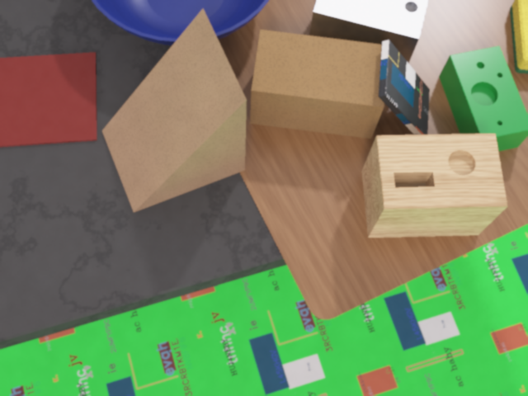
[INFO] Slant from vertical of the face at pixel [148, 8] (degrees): 81
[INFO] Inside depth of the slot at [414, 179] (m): 0.023
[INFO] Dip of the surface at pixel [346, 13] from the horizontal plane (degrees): 0
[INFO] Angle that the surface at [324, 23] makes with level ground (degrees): 90
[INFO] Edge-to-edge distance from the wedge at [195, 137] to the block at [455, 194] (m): 0.102
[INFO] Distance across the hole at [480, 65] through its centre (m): 0.007
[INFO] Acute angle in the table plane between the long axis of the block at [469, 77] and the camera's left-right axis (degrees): 77
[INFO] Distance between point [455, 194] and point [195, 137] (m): 0.202
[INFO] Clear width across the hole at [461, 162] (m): 0.021
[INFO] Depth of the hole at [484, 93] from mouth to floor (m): 0.007
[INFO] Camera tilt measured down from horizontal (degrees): 69
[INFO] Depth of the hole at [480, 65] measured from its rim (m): 0.005
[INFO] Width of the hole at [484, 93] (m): 0.023
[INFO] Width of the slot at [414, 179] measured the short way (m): 0.012
